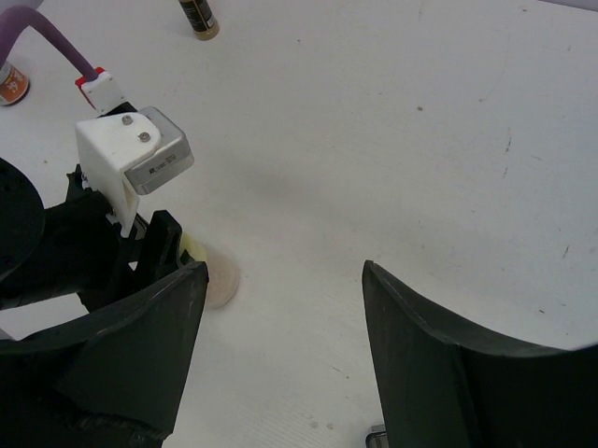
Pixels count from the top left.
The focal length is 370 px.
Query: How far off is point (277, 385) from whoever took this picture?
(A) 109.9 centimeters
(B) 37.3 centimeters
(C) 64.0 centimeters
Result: B
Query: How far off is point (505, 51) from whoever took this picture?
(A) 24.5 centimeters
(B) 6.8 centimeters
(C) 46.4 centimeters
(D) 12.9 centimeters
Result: C
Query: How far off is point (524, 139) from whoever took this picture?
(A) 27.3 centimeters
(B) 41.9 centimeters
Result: B
